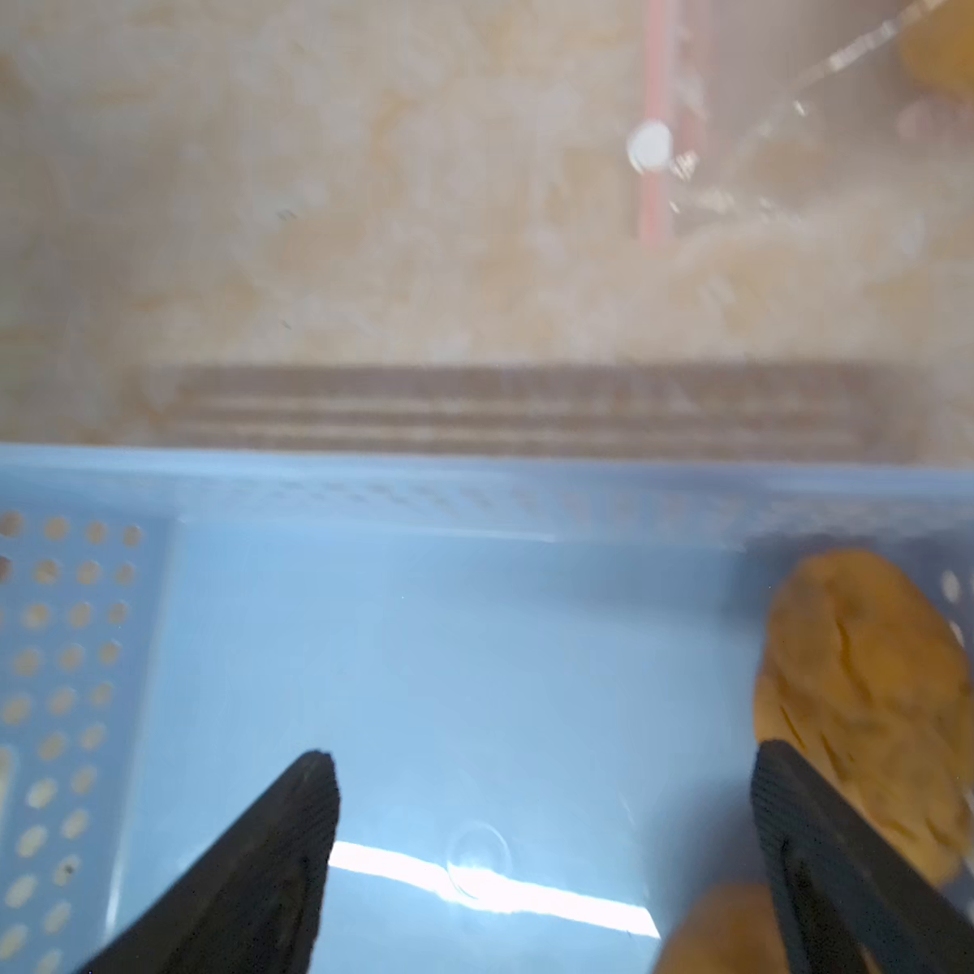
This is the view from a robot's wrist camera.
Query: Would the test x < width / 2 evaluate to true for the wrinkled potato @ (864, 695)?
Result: no
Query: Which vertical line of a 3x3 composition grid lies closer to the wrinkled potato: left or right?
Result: right
